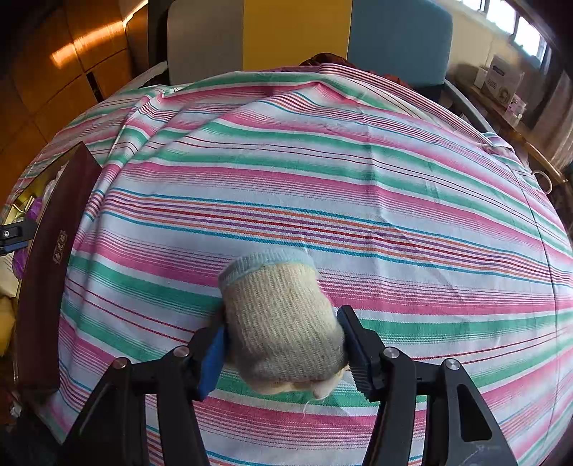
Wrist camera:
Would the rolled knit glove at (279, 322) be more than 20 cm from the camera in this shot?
No.
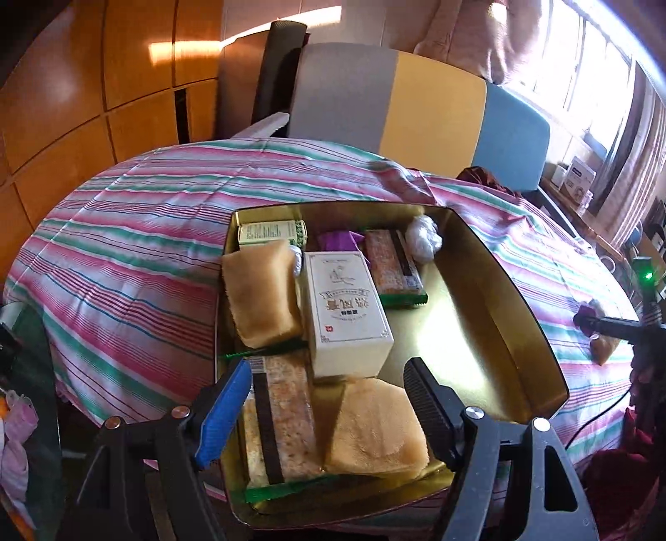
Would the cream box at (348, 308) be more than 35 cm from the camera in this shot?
No.
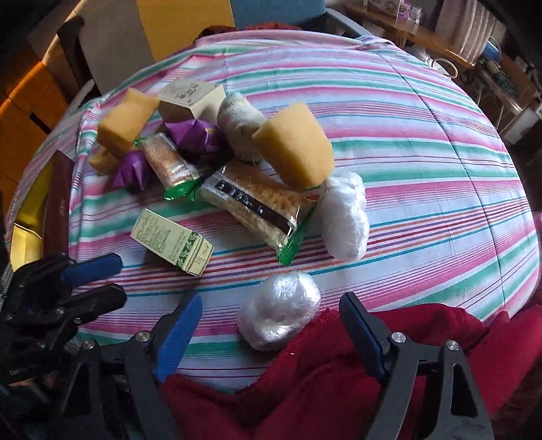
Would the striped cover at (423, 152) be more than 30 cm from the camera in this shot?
No.
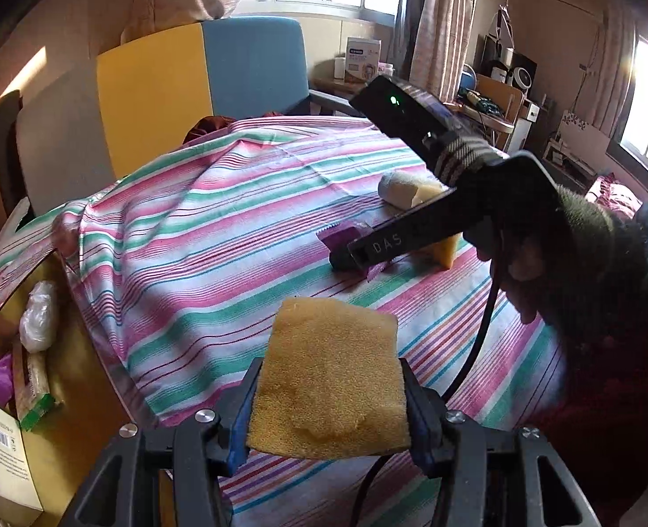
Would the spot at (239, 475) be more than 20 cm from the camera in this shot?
No.
